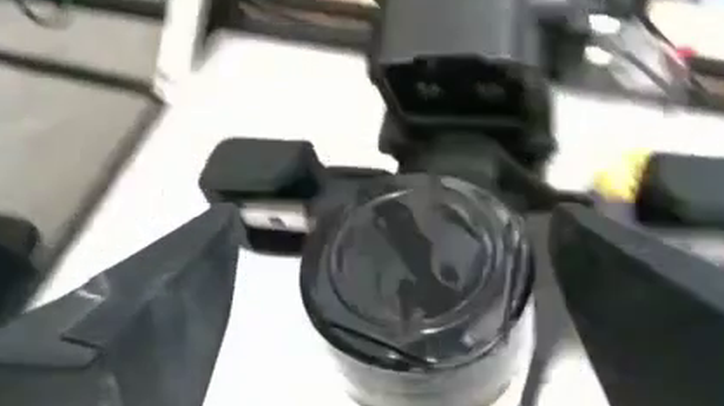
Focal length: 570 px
Query: In gripper coordinates, how is the black lid seen at (414, 262) offset from the fingertips?
Result: I'd say 0 centimeters right, 1 centimeter down and 0 centimeters forward.
